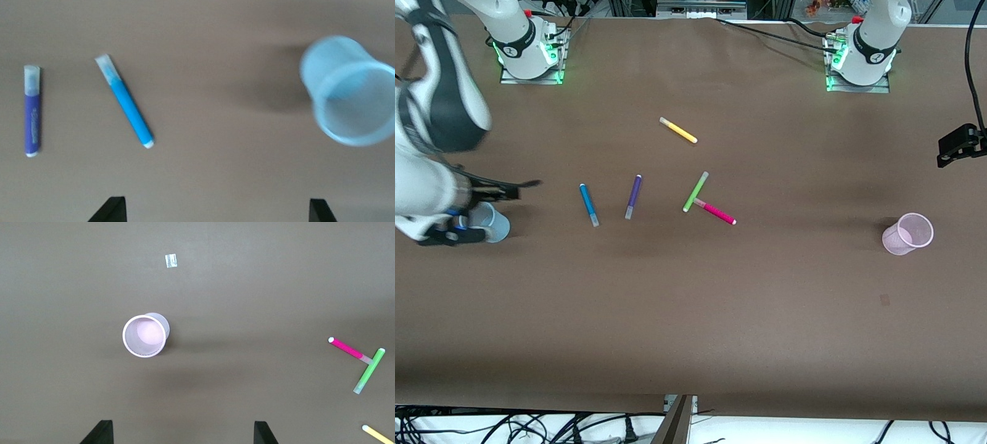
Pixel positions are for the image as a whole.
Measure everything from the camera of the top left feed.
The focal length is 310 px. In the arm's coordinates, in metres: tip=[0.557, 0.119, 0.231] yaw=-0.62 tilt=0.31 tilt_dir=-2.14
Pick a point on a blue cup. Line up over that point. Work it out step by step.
Blue cup: pixel (357, 100)
Going straight down, the gripper lands at: (227, 62)
Gap right in the picture ≈ 0.156 m
Gap up in the picture ≈ -0.042 m
Picture right, in the arm's axes = (cos(yaw), sin(yaw)) = (cos(-0.62), sin(-0.62)) = (0.814, -0.581)
Picture up, in the arm's axes = (-sin(yaw), cos(yaw)) = (0.581, 0.814)
Move = gap right × picture right + gap up × picture up = 0.156 × (0.814, -0.581) + (-0.042) × (0.581, 0.814) = (0.103, -0.125) m
Goal = tip + move = (0.557, 0.119) + (0.103, -0.125) = (0.660, -0.006) m
Length of the move = √(0.103² + (-0.125)²) = 0.162 m
Lined up already (within 0.02 m)? 0.162 ≥ 0.02, so no
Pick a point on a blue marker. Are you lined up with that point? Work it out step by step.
Blue marker: pixel (126, 101)
Going straight down, the gripper lands at: (227, 62)
Gap right in the picture ≈ -0.127 m
Gap up in the picture ≈ -0.046 m
Picture right, in the arm's axes = (cos(yaw), sin(yaw)) = (cos(-0.62), sin(-0.62)) = (0.814, -0.581)
Picture up, in the arm's axes = (-sin(yaw), cos(yaw)) = (0.581, 0.814)
Move = gap right × picture right + gap up × picture up = -0.127 × (0.814, -0.581) + (-0.046) × (0.581, 0.814) = (-0.130, 0.036) m
Goal = tip + move = (0.557, 0.119) + (-0.130, 0.036) = (0.427, 0.155) m
Length of the move = √((-0.130)² + 0.036²) = 0.135 m
Lined up (within 0.02 m)? 0.135 ≥ 0.02, so no
